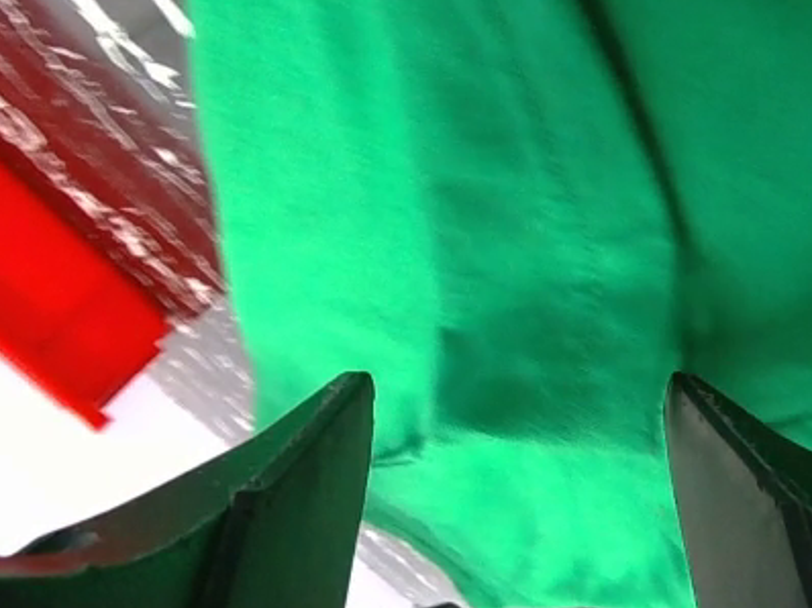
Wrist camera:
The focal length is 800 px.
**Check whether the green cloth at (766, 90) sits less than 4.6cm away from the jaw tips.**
No.

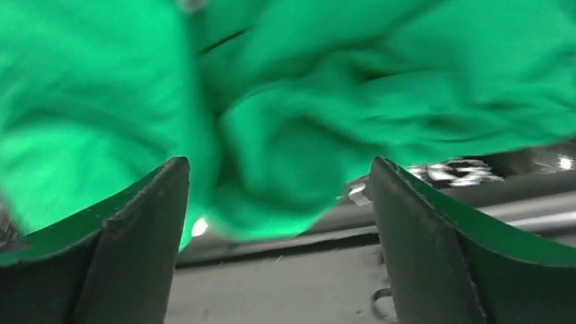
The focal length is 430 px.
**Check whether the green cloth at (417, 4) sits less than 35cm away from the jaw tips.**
Yes.

